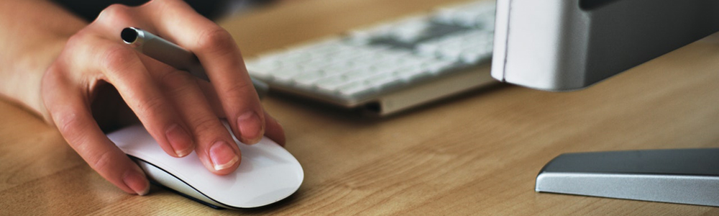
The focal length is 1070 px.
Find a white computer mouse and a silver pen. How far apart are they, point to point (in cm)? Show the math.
White computer mouse: pixel (213, 189), depth ≈ 50.5 cm
Silver pen: pixel (173, 55), depth ≈ 53.3 cm
Difference across the image ≈ 6.9 cm
Depth difference = 53.3 - 50.5 = 2.8 cm
Distance = √(difference across the image² + depth difference²) = √(6.9² + 2.8²) = 7.4 cm
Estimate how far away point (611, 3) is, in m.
0.45
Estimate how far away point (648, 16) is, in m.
0.47
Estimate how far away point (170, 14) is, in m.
0.56
